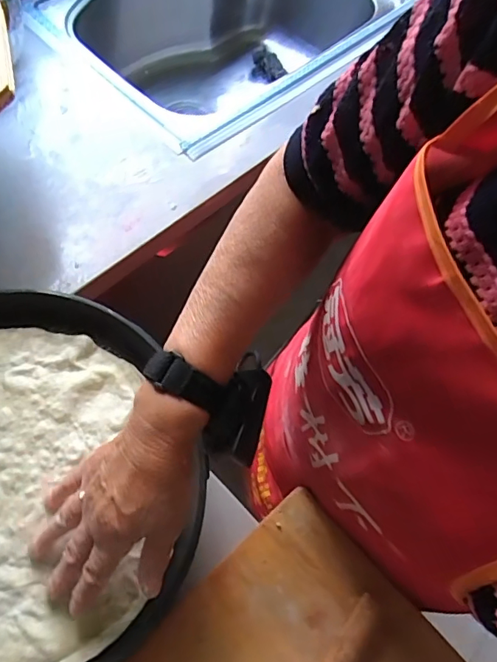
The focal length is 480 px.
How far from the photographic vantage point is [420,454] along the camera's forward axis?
0.905 ft

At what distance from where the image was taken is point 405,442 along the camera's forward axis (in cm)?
28.3

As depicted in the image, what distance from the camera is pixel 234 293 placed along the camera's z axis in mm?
328

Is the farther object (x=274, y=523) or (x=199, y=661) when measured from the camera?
(x=274, y=523)

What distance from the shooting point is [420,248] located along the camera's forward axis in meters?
0.227

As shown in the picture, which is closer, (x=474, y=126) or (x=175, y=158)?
(x=474, y=126)

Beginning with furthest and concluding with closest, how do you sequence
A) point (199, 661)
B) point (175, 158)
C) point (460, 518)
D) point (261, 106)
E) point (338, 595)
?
point (261, 106) > point (175, 158) > point (338, 595) > point (199, 661) > point (460, 518)

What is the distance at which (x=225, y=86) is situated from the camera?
106.1 centimetres

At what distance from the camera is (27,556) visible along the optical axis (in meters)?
0.361

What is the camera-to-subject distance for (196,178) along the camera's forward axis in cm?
65.2

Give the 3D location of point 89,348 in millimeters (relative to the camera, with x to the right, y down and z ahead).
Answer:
(-158, 17, 449)

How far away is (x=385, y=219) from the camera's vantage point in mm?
252

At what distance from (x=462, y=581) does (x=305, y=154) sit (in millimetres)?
257

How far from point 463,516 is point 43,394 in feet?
1.110

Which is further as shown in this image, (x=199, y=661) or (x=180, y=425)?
(x=199, y=661)

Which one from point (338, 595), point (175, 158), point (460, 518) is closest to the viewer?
point (460, 518)

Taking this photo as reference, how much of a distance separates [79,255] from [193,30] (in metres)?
0.712

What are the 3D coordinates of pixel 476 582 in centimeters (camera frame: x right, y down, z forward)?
(11.0, 12.6, 26.2)

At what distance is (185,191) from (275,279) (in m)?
0.352

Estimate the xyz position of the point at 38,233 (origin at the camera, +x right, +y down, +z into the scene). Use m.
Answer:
(-0.260, -0.121, 0.551)

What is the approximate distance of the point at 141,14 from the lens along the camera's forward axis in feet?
2.959

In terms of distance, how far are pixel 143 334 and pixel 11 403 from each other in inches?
5.46

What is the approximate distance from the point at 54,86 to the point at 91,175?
0.180 metres
